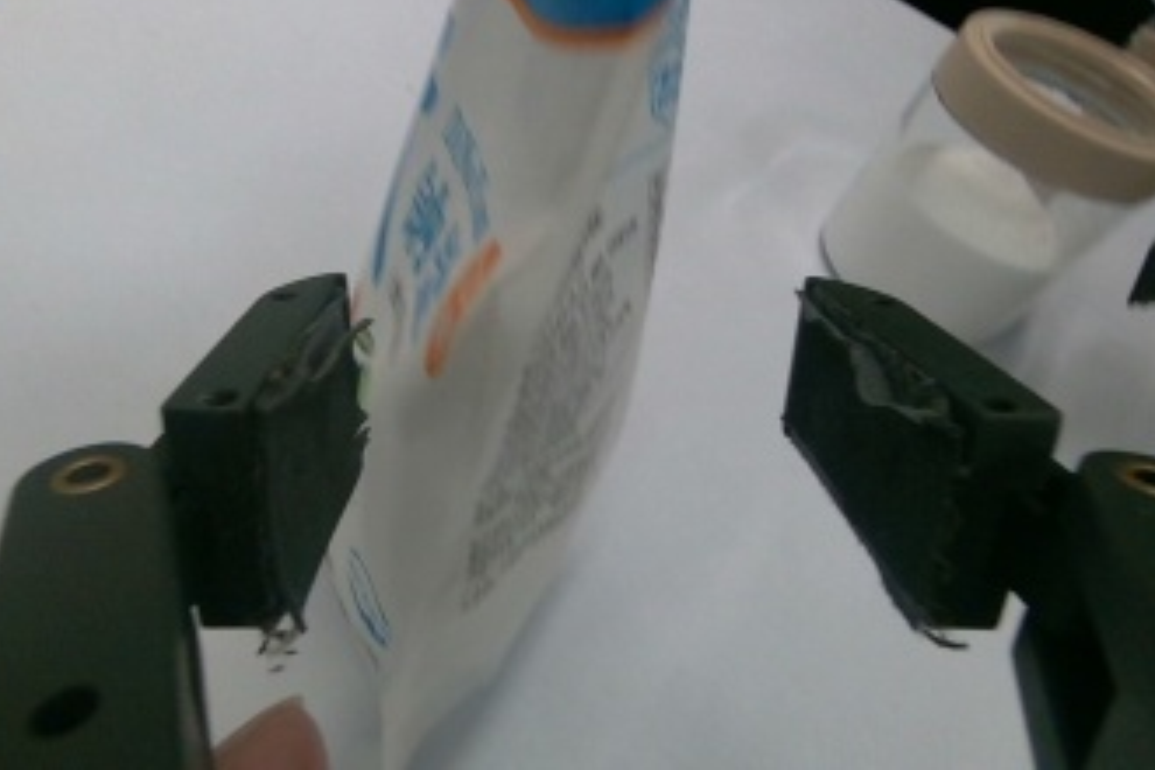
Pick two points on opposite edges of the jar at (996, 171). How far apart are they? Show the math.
Physical span ≈ 7.2 cm
Edges: (908, 109), (1094, 240)
Span in pixels = √((1094 - 908)² + (240 - 109)²) = 228 px
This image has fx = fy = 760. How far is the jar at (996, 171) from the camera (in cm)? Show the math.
Distance from the camera = focal length × physical span / span in pixels = 760 × 7.2 / 228 = 24.0 cm
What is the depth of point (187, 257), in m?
0.234
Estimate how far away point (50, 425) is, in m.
0.189
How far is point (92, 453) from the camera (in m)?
0.075
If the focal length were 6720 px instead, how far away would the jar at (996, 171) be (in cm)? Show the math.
Distance from the camera = focal length × physical span / span in pixels = 6720 × 7.2 / 228 = 212.2 cm
